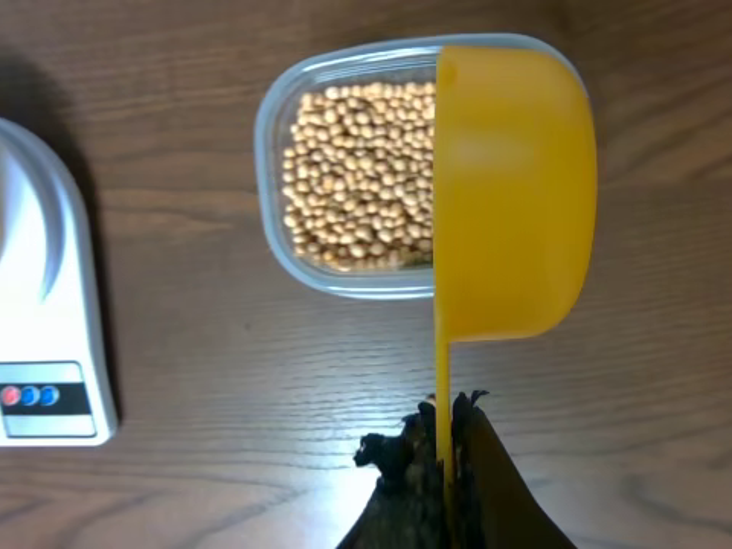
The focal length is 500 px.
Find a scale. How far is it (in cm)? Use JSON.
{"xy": [28, 368], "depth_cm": 32.0}
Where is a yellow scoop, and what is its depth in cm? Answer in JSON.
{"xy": [516, 168], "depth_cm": 8.6}
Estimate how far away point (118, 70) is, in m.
0.316
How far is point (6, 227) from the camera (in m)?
0.292
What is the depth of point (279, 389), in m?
0.328
